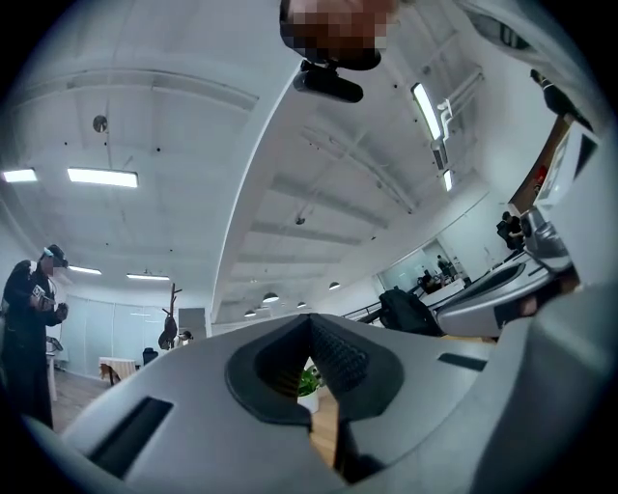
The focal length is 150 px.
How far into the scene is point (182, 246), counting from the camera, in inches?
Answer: Its depth is about 125.5 in.
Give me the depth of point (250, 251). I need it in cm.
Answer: About 422.6 cm from the camera.
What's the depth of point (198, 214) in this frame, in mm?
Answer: 2677 mm from the camera.
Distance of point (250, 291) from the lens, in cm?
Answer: That's 569.6 cm.
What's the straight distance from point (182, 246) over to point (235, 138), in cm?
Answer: I get 315.4 cm.
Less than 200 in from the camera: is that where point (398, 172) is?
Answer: yes
